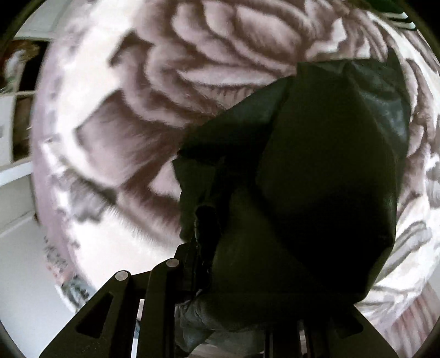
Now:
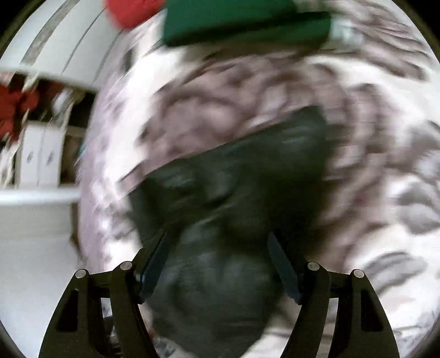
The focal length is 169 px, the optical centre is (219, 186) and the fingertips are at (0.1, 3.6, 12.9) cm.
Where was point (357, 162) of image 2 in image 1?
[411, 130]
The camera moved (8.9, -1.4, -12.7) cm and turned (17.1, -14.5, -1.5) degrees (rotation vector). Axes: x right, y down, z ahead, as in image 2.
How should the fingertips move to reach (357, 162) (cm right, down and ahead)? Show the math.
In image 1: (411, 130)
Lens distortion: too large to triangulate
Estimated depth ≈ 17.1 cm
Right of the camera ≈ 18.8 cm
Down from the camera ≈ -3.2 cm
Offset = (right, down, depth) - fingertips = (18.8, -3.2, 17.1) - (0.1, 3.6, 12.9) = (18.7, -6.8, 4.2) cm
Would closing now pinch that exact spot? no
